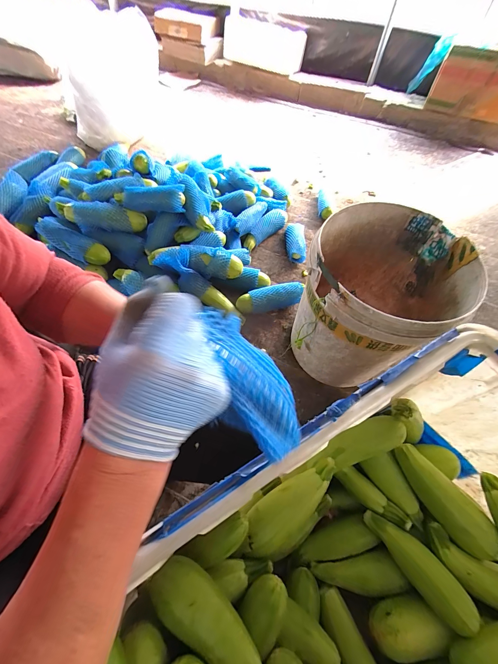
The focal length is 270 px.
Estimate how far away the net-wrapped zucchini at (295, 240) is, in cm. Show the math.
Edges: (294, 223), (297, 263)
Actual size ~ 14.8 cm
Apparent size = sqrt((297 - 294)**2 + (263 - 223)**2) = 40 px
Distance from the camera = focal length * actual size / apparent size = 270 * 14.8 / 40 = 99.9 cm
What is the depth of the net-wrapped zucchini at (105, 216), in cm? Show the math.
Edges: (63, 209), (147, 223)
Actual size ~ 24.8 cm
Apparent size = sqrt((147 - 63)**2 + (223 - 209)**2) = 85 px
Distance from the camera = focal length * actual size / apparent size = 270 * 24.8 / 85 = 78.8 cm
